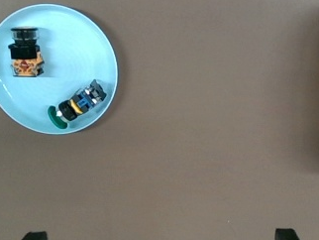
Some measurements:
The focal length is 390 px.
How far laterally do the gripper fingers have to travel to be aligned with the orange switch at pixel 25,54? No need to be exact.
Just about 21 centimeters left.
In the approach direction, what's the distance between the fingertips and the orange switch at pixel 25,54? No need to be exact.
36 centimeters more.
